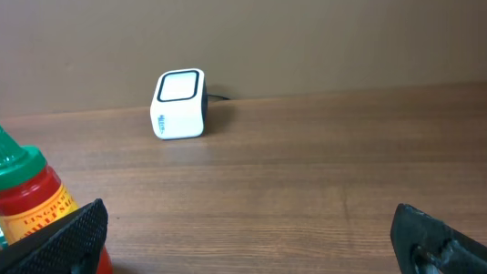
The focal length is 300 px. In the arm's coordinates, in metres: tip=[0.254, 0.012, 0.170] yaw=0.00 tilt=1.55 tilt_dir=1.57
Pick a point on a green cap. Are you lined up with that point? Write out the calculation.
Green cap: pixel (14, 163)
Spot straight below the gripper: below the image
Error right in the image ~ -0.169 m
Error up in the image ~ 0.096 m
Image right, in the arm's axes = (cos(yaw), sin(yaw)) = (cos(0.00), sin(0.00)) = (1.000, 0.000)
Image up, in the arm's axes = (-sin(yaw), cos(yaw)) = (0.000, 1.000)
Move = error right * image right + error up * image up = -0.169 * (1.000, 0.000) + 0.096 * (0.000, 1.000) = (-0.169, 0.096) m
New position = tip + move = (0.254, 0.012) + (-0.169, 0.096) = (0.085, 0.108) m
Length of the move = sqrt((-0.169)**2 + 0.096**2) = 0.194 m
Lined up (within 0.02 m)? 0.194 >= 0.02, so no
